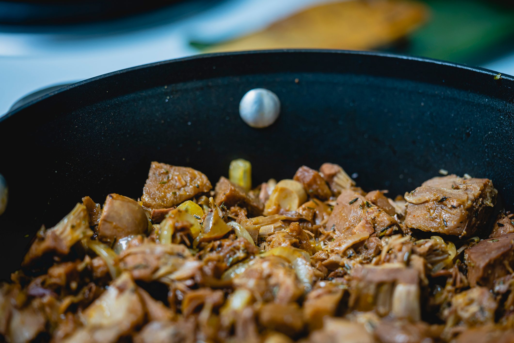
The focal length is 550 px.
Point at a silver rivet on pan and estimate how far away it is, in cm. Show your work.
Position in the image: (259, 107)
Edge pixels: (239, 114), (279, 101)
Apparent size = √((279 − 239)² + (114 − 101)²) = 42 px
Actual size ≈ 1.3 cm
Distance from the camera = focal length × actual size / apparent size = 550 × 1.3 / 42 = 17.0 cm
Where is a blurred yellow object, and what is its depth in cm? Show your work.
Position in the image: (240, 173)
Edge pixels: (235, 159), (248, 191)
Apparent size = √((248 − 235)² + (191 − 159)²) = 35 px
Actual size ≈ 1.1 cm
Distance from the camera = focal length × actual size / apparent size = 550 × 1.1 / 35 = 17.3 cm
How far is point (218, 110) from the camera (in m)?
0.175
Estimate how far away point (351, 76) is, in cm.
17.4
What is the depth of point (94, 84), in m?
0.151
